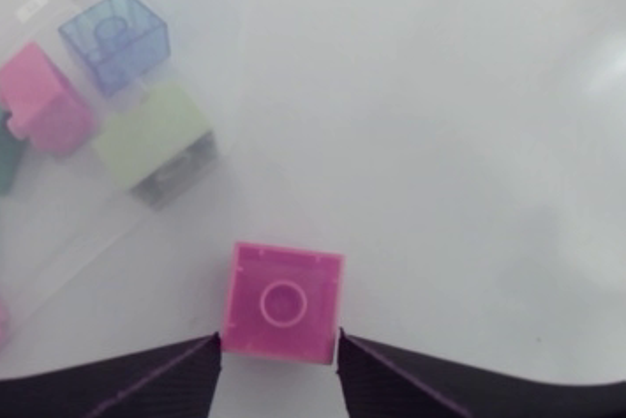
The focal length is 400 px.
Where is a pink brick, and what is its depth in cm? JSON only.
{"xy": [44, 96], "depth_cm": 11.2}
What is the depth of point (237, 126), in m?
0.141
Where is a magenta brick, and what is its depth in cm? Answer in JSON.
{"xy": [290, 306], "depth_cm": 11.1}
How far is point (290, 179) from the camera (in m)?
0.138
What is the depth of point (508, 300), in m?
0.131
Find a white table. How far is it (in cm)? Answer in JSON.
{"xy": [524, 163], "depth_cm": 14.0}
